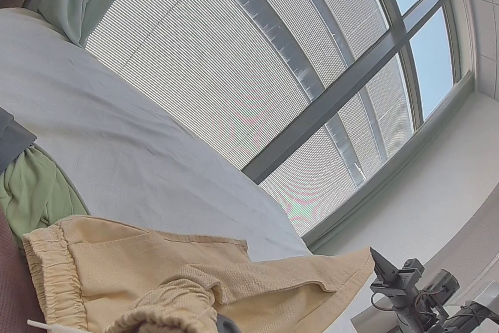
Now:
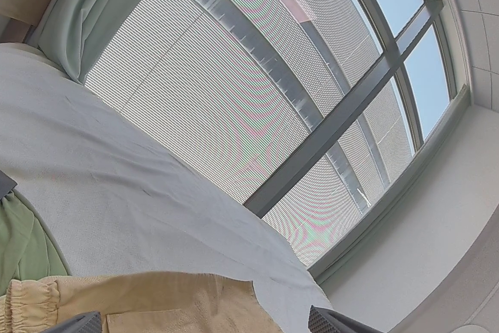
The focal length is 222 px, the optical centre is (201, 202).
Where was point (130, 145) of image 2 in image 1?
[132, 107]
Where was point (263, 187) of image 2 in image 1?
[260, 155]
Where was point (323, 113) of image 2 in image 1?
[325, 84]
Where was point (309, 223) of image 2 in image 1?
[304, 193]
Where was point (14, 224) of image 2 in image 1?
[40, 170]
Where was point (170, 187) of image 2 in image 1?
[172, 148]
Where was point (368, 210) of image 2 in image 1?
[363, 184]
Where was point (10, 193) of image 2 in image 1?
[31, 145]
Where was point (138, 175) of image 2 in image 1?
[142, 136]
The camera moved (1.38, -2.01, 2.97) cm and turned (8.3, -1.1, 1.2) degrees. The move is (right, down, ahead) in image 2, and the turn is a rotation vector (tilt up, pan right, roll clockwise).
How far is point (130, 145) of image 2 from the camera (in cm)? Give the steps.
Same point in image 1: (132, 107)
Lens distortion: too large to triangulate
Depth by eye ≈ 68.7 cm
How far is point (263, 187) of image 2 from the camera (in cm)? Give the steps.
Same point in image 1: (260, 155)
Lens distortion: small
Without the rotation = (260, 155) rotated by (-8.3, 1.1, -1.2) degrees = (263, 186)
Disparity in y = 186 - 187 = -1 px, too small to triangulate
Depth by eye ≈ 148.5 cm
